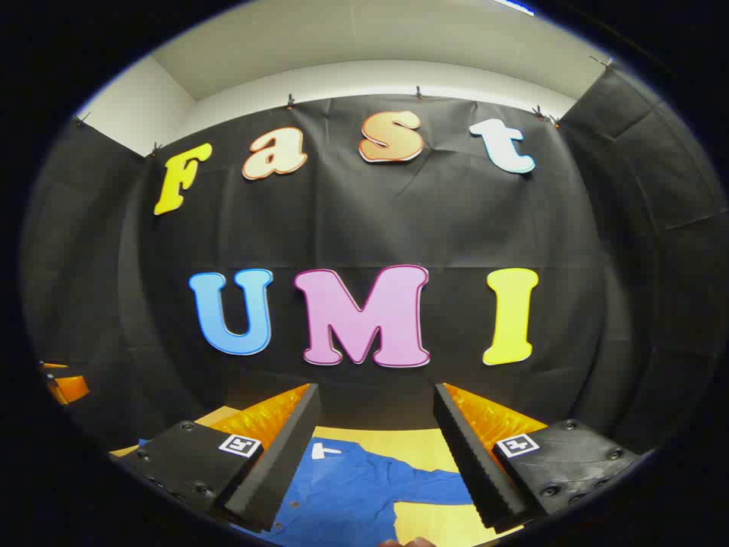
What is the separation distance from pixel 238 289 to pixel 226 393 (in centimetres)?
48.2

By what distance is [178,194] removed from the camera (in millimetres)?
708

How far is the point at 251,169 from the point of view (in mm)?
690

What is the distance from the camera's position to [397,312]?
618 mm

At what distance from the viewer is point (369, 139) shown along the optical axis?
0.676 meters

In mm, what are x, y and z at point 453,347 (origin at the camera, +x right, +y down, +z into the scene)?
(243, 229, 605)

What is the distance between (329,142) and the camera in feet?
2.207

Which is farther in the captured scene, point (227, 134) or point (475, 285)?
point (227, 134)

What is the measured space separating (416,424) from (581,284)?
75.3cm

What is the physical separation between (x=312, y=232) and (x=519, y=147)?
31.02 inches

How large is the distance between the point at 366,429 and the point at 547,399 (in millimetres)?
640

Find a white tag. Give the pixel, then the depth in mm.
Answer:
(323, 450), 527 mm

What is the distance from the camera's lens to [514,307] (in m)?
0.576

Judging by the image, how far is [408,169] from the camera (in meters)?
0.648

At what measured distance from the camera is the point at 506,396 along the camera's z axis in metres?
0.575

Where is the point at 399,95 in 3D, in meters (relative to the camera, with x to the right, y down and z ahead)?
(0.123, -0.772, 0.680)
